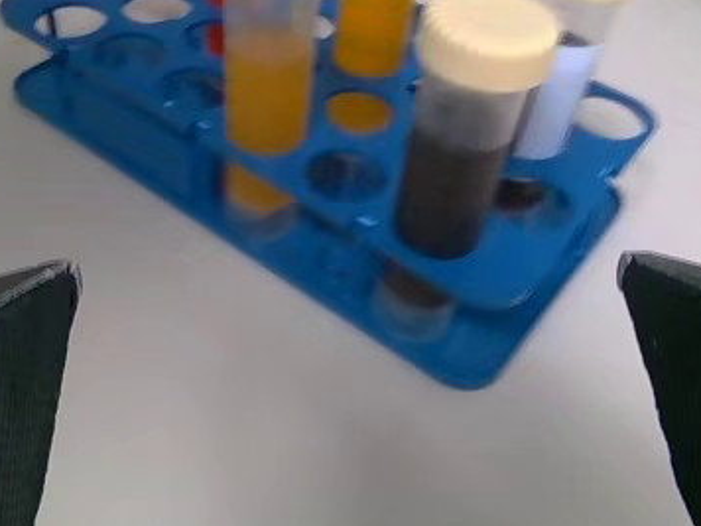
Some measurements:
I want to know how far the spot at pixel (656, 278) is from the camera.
approximately 3.7 in

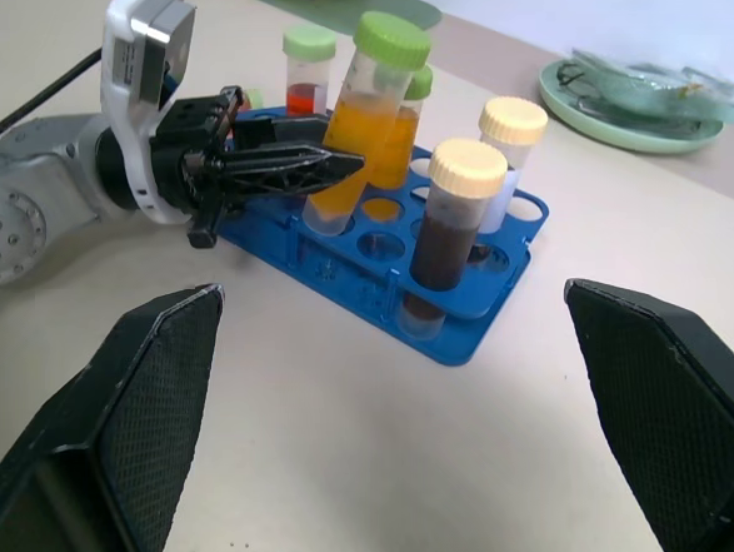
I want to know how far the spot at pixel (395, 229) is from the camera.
approximately 11.5 in

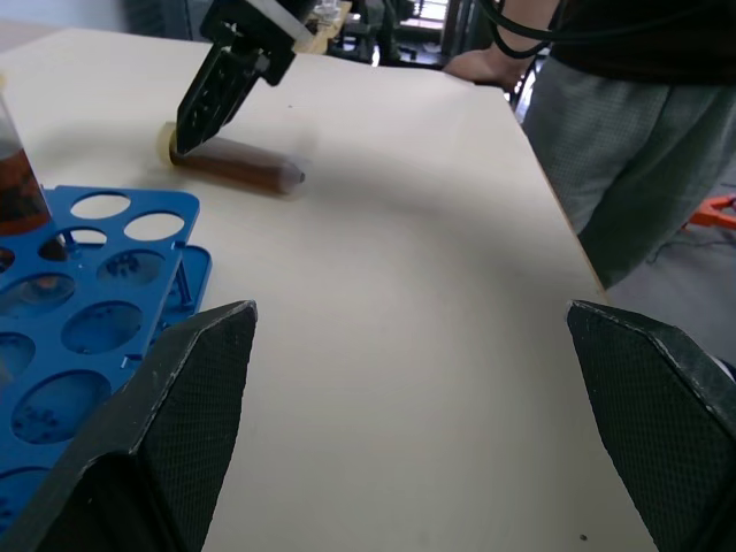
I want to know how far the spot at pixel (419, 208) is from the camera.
approximately 13.1 in

